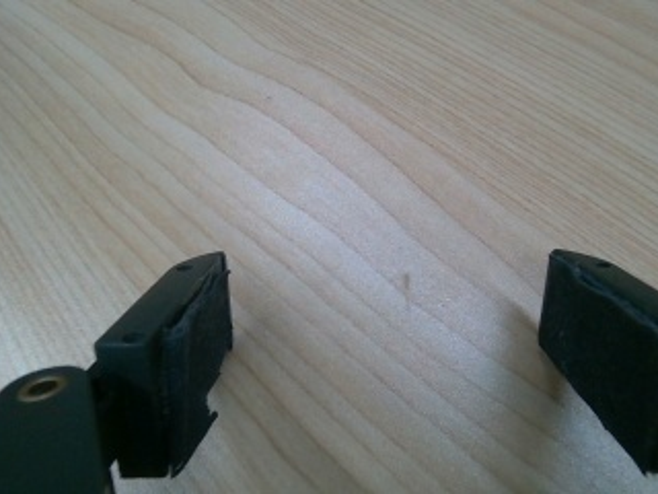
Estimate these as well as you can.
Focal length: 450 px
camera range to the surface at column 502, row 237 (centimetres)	11.6
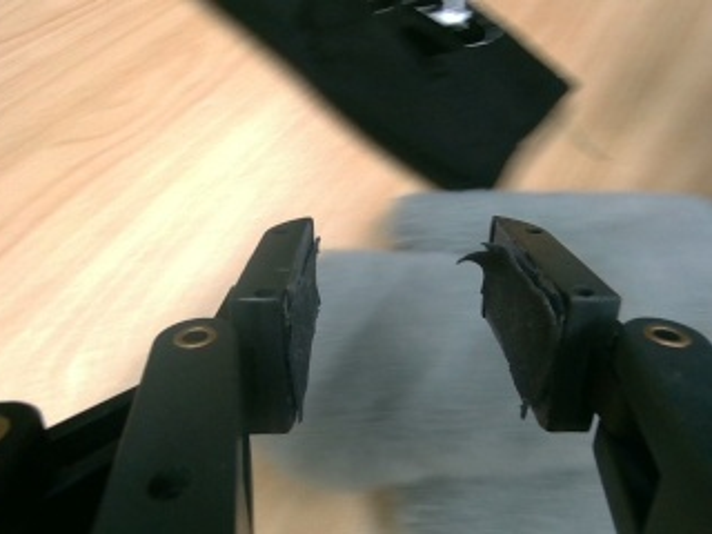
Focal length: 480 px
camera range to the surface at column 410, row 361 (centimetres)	17.7
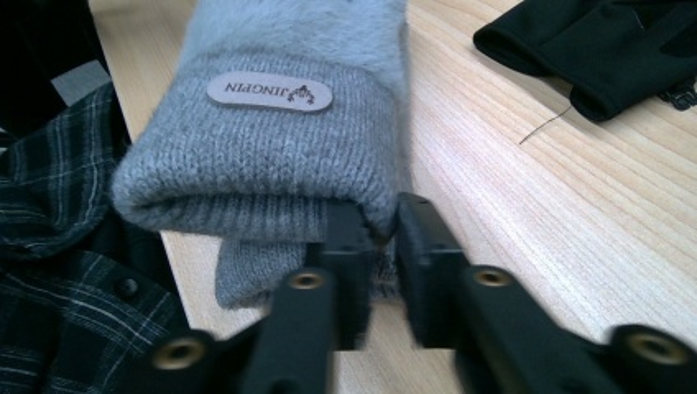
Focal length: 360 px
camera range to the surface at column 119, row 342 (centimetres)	22.2
